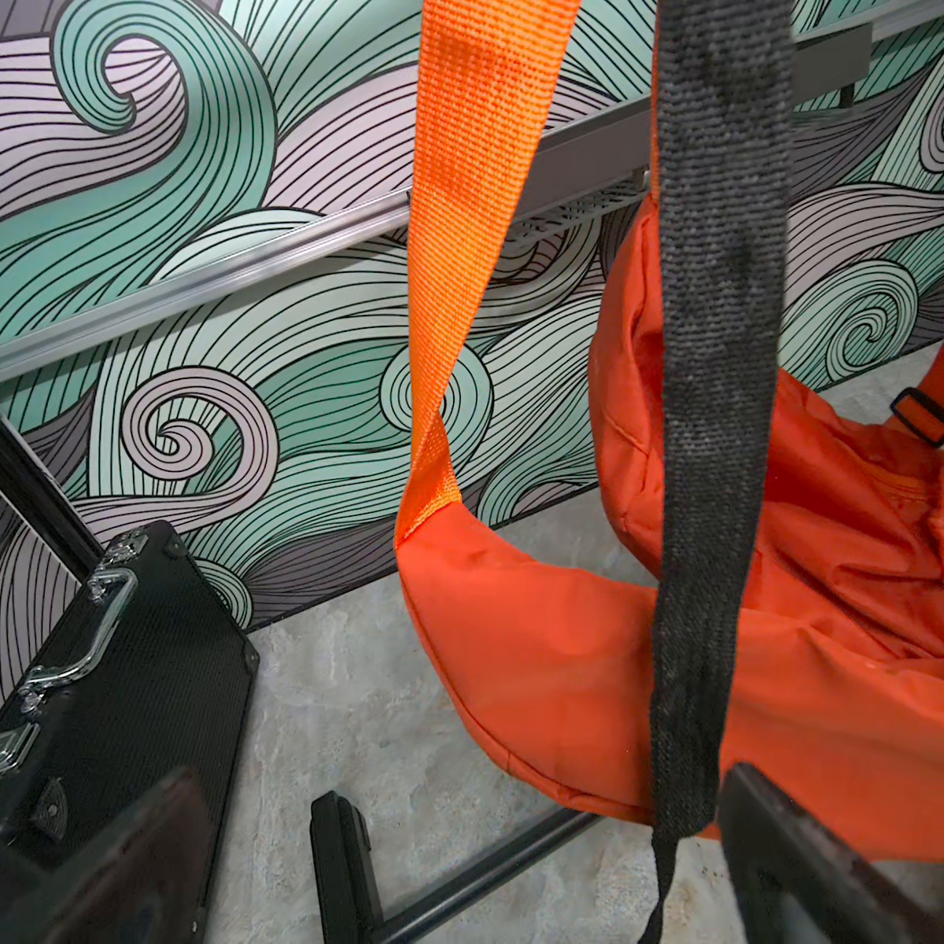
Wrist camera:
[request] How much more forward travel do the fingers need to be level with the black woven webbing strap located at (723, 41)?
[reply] ~4.8 centimeters.
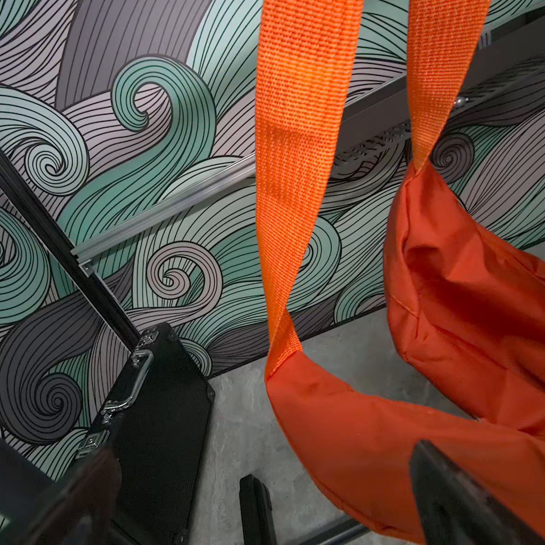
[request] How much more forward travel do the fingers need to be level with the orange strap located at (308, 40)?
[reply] ~7.4 centimeters.
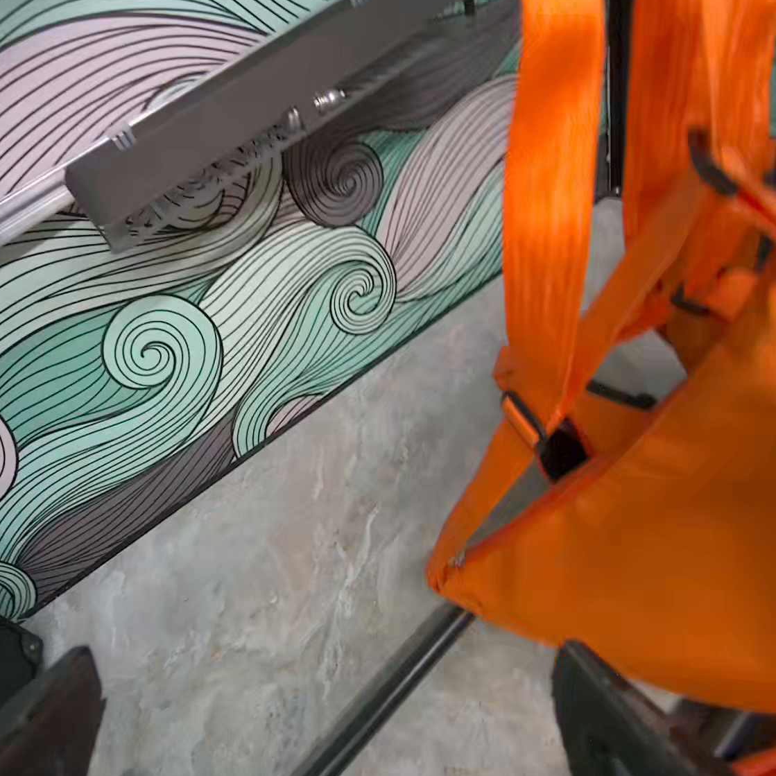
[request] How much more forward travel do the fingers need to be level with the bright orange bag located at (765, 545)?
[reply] ~10.0 centimeters.
